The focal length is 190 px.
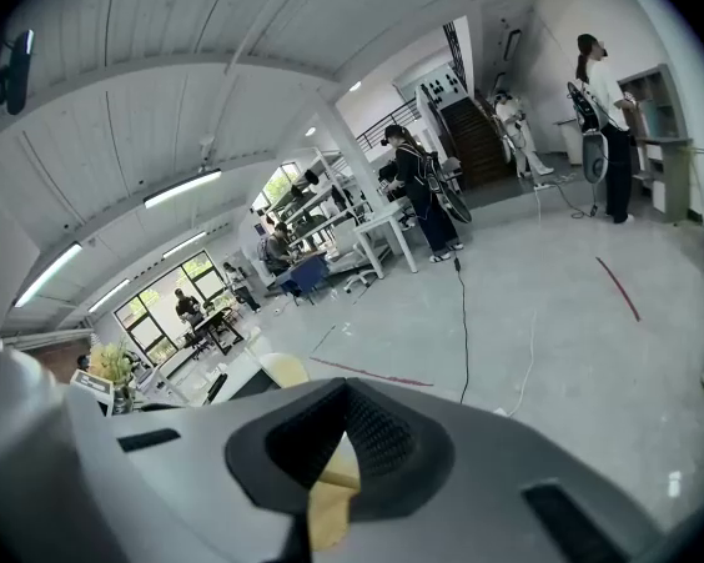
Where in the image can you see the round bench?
[277,370]

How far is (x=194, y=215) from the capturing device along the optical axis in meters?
3.141

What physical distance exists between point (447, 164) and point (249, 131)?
358.0 cm

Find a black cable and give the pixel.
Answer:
(464, 331)

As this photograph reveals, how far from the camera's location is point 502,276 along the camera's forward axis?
1.332 meters

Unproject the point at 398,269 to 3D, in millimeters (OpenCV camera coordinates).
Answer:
(633, -170, 2508)

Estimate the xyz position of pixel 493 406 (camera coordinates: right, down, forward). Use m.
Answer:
(0.633, 0.549, 0.628)

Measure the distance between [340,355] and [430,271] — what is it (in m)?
1.307

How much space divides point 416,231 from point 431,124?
2.715 metres

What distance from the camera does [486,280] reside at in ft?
4.611

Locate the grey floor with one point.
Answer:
(566, 308)

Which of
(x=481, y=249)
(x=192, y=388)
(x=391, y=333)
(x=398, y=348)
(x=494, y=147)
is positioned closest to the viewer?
(x=398, y=348)

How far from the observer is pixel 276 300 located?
4.635 meters

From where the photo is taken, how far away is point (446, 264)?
6.489 feet

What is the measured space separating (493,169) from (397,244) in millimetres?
3654

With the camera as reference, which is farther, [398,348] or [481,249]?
[481,249]

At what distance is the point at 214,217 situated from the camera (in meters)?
3.755

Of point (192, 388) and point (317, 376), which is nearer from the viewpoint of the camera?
point (317, 376)

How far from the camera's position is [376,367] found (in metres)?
1.218

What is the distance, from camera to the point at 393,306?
1.783 m
